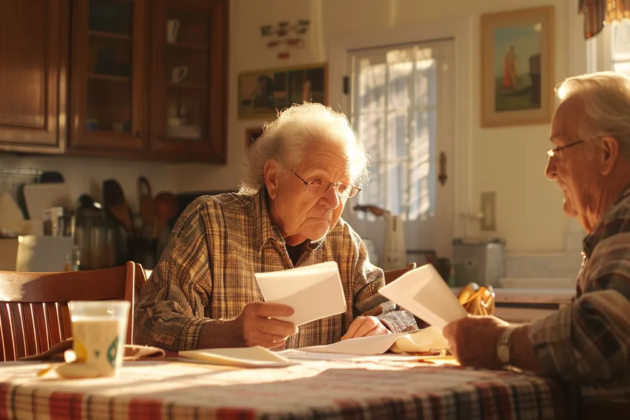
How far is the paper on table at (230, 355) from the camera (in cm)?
155.9
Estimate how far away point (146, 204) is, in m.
5.379
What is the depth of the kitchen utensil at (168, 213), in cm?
539.1
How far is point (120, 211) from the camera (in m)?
5.246
